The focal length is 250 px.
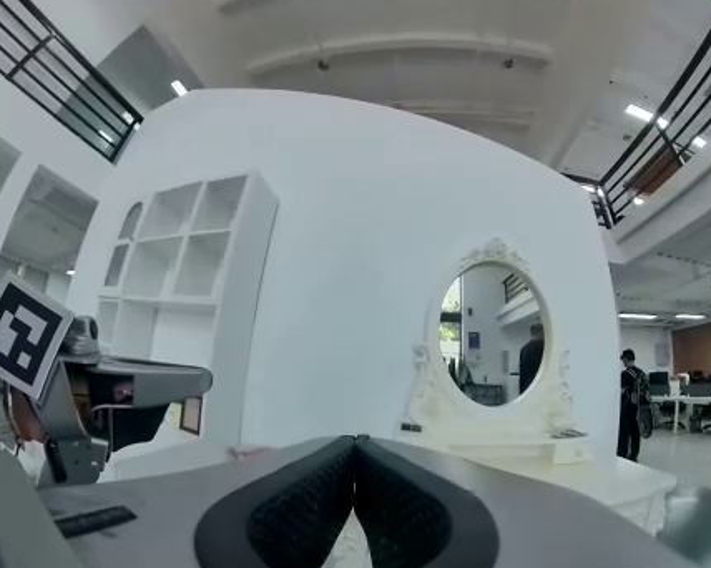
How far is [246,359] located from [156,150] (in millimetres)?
2234

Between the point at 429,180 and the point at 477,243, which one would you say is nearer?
the point at 477,243

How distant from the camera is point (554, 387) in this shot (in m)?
0.750

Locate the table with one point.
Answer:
(573, 465)

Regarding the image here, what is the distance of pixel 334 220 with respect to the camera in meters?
1.199

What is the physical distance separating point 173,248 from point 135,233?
28.6 cm

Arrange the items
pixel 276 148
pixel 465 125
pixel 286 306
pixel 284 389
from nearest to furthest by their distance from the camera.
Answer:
pixel 284 389 → pixel 286 306 → pixel 276 148 → pixel 465 125

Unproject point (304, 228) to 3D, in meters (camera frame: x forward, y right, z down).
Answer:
(1.215, -0.248, -0.276)

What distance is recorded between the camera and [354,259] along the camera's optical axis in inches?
43.69

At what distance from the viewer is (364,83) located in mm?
4044

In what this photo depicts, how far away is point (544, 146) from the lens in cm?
398.8

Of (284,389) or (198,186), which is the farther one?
(198,186)

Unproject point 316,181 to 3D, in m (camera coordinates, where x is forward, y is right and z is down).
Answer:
(1.304, -0.209, -0.551)

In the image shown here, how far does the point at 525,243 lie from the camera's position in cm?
99.6

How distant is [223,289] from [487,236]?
112.6cm

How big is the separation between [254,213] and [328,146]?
63.1cm

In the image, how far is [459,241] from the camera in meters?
1.051

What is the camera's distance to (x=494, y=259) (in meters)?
0.942
